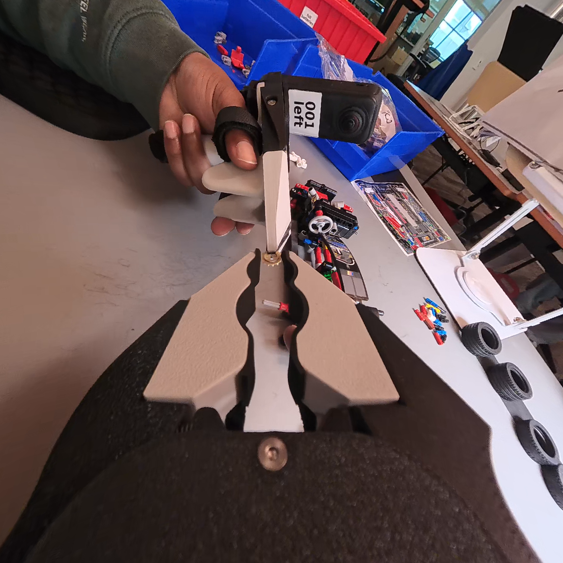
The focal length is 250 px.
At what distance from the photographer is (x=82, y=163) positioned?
21.5 centimetres

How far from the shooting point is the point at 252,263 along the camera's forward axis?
120mm

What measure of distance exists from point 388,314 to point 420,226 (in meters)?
0.271

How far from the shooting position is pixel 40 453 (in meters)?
0.122

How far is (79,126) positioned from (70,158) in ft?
0.125

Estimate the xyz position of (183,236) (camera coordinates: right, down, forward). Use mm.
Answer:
(-89, -41, 224)

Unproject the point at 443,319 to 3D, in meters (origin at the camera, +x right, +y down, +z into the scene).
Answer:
(0.217, 0.050, 0.346)

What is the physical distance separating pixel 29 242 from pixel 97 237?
3.8 cm

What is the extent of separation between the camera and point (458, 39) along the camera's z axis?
4238 mm

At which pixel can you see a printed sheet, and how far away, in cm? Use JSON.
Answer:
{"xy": [400, 211], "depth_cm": 48.0}

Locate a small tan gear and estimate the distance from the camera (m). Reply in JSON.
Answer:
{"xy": [271, 258], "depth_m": 0.157}

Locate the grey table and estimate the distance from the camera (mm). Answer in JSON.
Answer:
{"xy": [71, 237], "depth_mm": 180}

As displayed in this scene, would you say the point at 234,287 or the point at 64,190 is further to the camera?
the point at 64,190

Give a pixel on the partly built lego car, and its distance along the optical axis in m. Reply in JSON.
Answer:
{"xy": [325, 224], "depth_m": 0.256}

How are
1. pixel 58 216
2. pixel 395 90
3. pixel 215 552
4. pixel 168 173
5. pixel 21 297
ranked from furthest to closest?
pixel 395 90
pixel 168 173
pixel 58 216
pixel 21 297
pixel 215 552

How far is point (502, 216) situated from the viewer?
5.389 ft

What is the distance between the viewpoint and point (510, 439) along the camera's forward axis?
11.38 inches

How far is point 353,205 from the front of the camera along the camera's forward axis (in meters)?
0.405

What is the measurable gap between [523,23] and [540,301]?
1.556 meters

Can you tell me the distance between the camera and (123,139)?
25.1cm

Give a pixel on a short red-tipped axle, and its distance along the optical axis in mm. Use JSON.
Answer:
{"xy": [274, 305], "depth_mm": 212}

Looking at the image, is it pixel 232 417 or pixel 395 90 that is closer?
pixel 232 417
